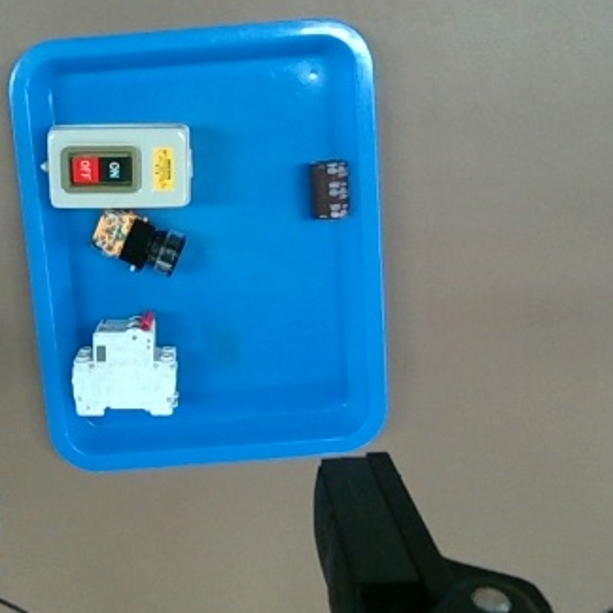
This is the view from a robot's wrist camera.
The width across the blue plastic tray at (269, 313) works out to 10.3 in.
